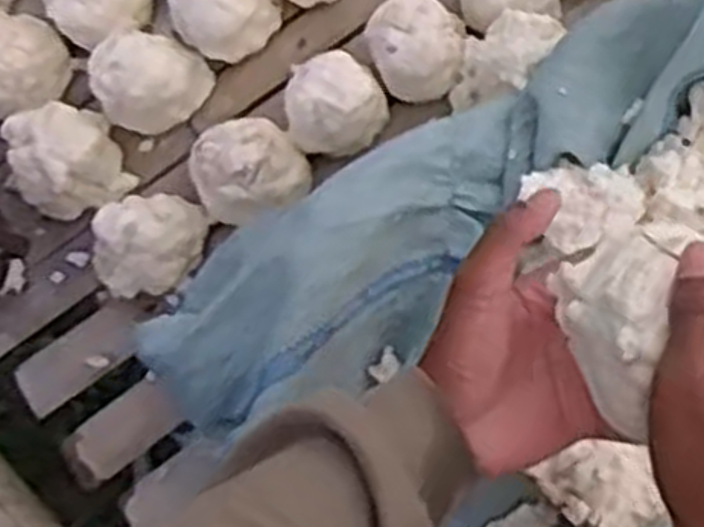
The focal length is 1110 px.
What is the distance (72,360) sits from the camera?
2.599 ft

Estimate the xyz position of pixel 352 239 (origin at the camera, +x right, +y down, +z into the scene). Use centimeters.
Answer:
(0.2, -1.5, 64.0)

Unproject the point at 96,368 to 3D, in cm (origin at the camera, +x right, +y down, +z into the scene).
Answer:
(-16.0, 6.6, 78.4)

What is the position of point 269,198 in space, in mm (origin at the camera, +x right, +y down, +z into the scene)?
(-50, -44, 752)

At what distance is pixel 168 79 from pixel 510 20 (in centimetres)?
23.0

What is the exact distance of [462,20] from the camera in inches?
30.31

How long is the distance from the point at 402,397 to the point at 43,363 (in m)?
0.352

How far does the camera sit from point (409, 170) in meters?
0.677

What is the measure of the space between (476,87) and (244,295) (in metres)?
0.221

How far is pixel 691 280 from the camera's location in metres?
0.445

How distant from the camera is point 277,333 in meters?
0.630

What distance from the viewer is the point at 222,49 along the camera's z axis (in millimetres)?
776

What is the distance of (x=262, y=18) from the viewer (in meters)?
0.778

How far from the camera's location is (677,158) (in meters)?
0.690

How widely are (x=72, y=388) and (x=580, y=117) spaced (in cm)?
37.7

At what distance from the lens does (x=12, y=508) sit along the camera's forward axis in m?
0.787
